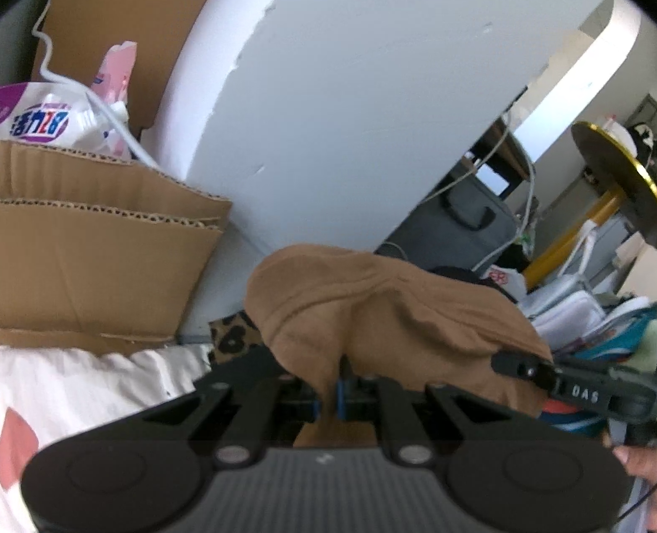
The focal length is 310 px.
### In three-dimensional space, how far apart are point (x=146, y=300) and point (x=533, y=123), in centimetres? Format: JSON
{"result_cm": 220.3}

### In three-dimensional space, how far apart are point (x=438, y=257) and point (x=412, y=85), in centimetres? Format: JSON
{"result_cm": 48.3}

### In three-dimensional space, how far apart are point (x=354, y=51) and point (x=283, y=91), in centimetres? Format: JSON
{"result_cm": 5.8}

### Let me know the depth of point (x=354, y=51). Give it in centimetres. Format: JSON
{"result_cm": 17.8}

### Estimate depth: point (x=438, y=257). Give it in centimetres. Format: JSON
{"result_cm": 64.8}

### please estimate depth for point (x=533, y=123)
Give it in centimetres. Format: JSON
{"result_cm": 153.5}

